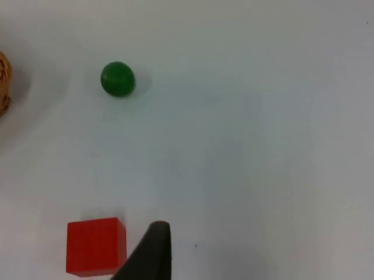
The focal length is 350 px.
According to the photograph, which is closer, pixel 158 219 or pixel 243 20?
pixel 158 219

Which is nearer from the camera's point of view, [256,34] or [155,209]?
[155,209]

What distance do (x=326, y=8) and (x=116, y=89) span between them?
0.339 meters

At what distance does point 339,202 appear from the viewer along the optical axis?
0.407 m

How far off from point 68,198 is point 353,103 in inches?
14.81

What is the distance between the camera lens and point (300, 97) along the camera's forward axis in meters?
0.471

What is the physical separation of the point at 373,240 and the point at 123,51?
39.7cm

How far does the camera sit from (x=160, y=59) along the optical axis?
506mm

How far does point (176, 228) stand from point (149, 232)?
0.971 feet

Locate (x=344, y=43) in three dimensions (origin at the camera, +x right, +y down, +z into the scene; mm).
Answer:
(224, -153, 510)

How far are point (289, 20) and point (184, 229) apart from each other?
347mm

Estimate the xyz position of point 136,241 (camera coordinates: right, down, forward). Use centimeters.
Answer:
(-5.4, 10.1, 39.3)

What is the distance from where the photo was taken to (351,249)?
0.384 m

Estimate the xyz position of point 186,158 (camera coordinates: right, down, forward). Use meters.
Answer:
(0.000, 0.011, 0.435)

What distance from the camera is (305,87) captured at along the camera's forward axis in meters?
0.478

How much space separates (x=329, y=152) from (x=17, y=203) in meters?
0.374

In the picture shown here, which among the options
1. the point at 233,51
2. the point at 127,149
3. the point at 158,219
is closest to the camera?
the point at 158,219

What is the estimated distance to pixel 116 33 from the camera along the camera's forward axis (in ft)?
1.734

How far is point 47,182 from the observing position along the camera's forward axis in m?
0.427

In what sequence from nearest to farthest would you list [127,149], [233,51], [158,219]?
1. [158,219]
2. [127,149]
3. [233,51]

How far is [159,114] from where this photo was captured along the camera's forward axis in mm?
465

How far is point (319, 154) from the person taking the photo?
434mm

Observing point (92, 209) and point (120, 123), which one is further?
point (120, 123)
